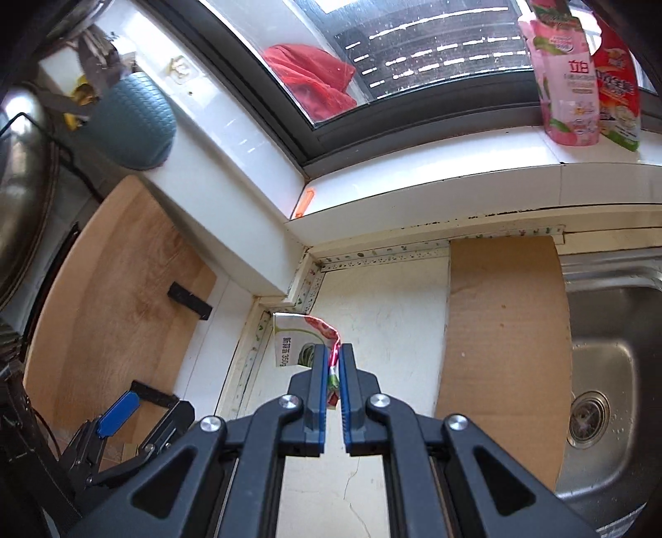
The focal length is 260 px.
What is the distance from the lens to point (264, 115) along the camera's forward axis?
15.29 inches

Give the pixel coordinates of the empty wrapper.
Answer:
(296, 342)

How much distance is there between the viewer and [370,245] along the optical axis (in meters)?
0.411

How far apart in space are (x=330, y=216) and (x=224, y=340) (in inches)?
11.18

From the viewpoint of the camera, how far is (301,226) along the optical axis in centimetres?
43.2

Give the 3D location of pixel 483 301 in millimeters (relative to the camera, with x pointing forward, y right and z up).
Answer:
(278, 192, -21)

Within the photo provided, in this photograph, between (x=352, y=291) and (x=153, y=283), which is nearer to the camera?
(x=153, y=283)

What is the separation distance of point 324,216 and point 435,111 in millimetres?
266

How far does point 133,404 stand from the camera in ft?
0.536

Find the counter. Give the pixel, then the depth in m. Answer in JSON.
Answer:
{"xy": [381, 298], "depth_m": 0.380}

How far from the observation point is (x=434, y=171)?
299 mm

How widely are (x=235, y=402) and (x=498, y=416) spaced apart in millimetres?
415

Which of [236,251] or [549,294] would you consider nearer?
[549,294]

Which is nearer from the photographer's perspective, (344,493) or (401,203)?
(344,493)

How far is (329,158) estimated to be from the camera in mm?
425

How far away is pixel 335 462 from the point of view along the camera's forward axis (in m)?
0.272

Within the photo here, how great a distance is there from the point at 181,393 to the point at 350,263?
1.223 ft

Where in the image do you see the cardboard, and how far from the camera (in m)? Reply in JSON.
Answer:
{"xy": [501, 331], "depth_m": 0.246}

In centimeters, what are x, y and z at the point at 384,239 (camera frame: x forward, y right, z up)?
(39.1, 8.3, 7.0)

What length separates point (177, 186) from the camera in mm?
274
